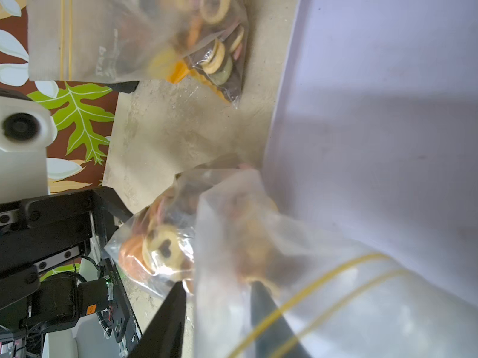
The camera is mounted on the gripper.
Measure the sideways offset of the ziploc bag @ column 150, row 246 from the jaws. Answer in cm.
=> About 4.7 cm to the left.
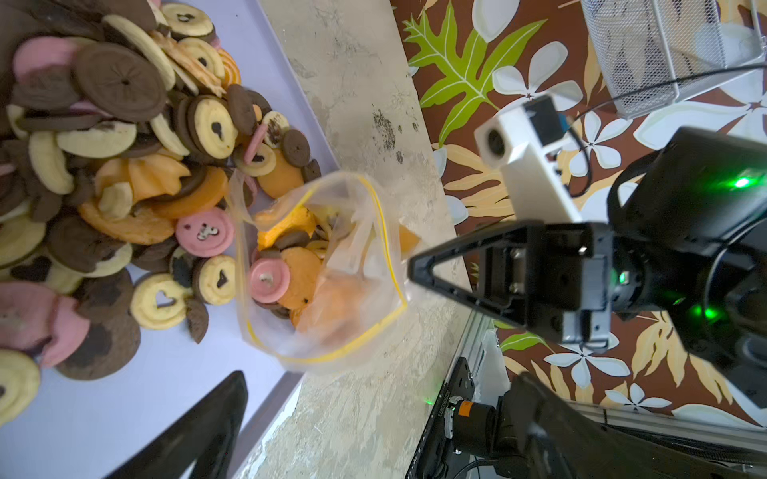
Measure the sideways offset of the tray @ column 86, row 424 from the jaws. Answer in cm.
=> About 14.2 cm to the left.
